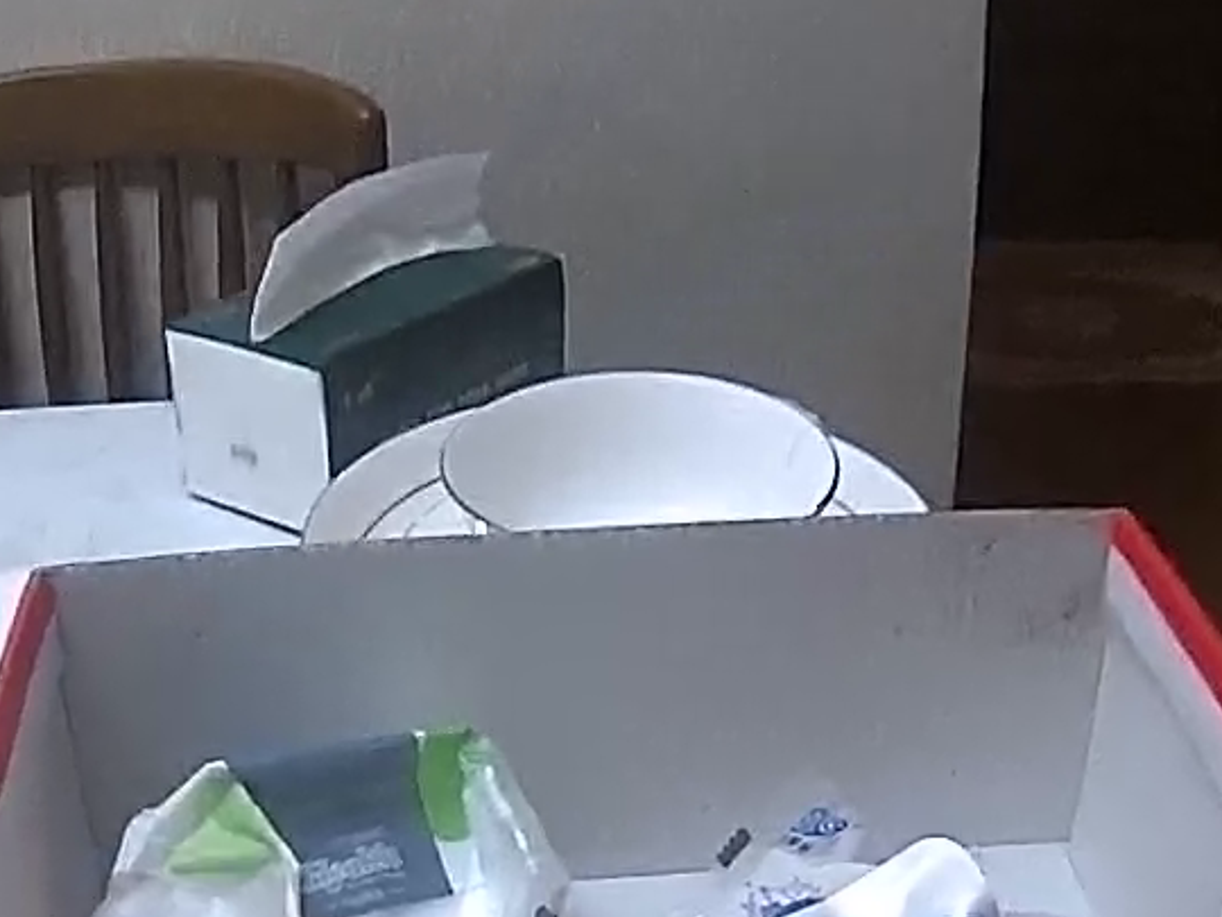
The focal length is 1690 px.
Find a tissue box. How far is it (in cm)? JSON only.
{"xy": [426, 338], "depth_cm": 63.7}
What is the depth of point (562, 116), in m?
1.326
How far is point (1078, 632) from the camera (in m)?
0.424
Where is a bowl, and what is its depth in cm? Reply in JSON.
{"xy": [578, 451], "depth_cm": 52.2}
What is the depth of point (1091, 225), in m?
2.995
